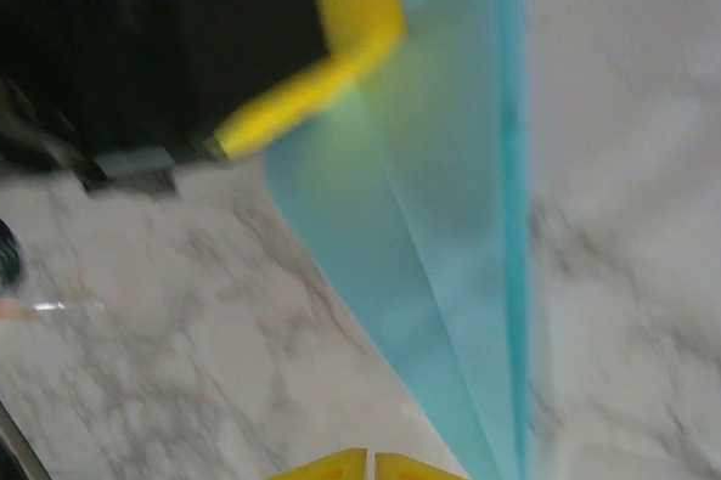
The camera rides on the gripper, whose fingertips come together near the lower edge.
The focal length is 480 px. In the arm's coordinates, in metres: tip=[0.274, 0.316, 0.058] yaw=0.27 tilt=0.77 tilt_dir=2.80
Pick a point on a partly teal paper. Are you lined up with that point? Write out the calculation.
Partly teal paper: pixel (389, 184)
Where the gripper would land if it went straight down: (478, 421)
Gap right in the picture ≈ -0.028 m
Gap up in the picture ≈ 0.067 m
Picture right, in the arm's axes = (cos(yaw), sin(yaw)) = (cos(0.27), sin(0.27)) = (0.964, 0.267)
Picture up, in the arm's axes = (-sin(yaw), cos(yaw)) = (-0.267, 0.964)
Move = gap right × picture right + gap up × picture up = -0.028 × (0.964, 0.267) + 0.067 × (-0.267, 0.964) = (-0.045, 0.057) m
Goal = tip + move = (0.274, 0.316) + (-0.045, 0.057) = (0.229, 0.373) m
Length of the move = √((-0.045)² + 0.057²) = 0.073 m
Lined up (within 0.02 m)? 0.073 ≥ 0.02, so no
